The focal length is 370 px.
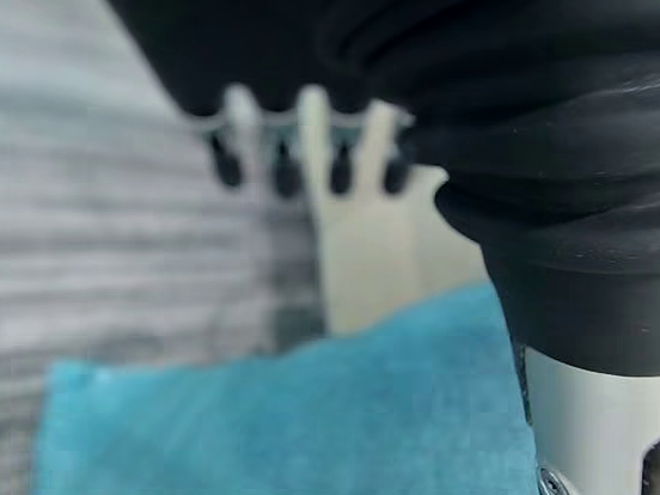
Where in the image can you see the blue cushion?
[292, 431]

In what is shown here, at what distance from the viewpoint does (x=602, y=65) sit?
5.3 centimetres

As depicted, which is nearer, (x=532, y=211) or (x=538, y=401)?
(x=532, y=211)

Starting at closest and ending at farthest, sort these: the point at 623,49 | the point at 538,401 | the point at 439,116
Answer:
the point at 623,49, the point at 439,116, the point at 538,401

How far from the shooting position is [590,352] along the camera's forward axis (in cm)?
8.0

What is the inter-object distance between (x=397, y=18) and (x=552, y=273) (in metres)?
0.056

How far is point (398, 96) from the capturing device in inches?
2.98

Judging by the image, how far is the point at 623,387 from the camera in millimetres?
80

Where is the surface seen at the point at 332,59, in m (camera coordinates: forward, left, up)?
(0.094, -0.001, 0.046)

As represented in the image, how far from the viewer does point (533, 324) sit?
86mm

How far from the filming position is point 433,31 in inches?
2.45

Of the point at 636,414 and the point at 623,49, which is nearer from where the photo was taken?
the point at 623,49

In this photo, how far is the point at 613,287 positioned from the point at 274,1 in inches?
3.62

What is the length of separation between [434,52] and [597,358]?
0.070m

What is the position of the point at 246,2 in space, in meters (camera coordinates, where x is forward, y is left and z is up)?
(0.087, 0.019, 0.055)

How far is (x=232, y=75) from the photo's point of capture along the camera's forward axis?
112mm

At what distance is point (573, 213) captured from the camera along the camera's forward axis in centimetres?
6.5

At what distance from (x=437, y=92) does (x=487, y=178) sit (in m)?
0.019
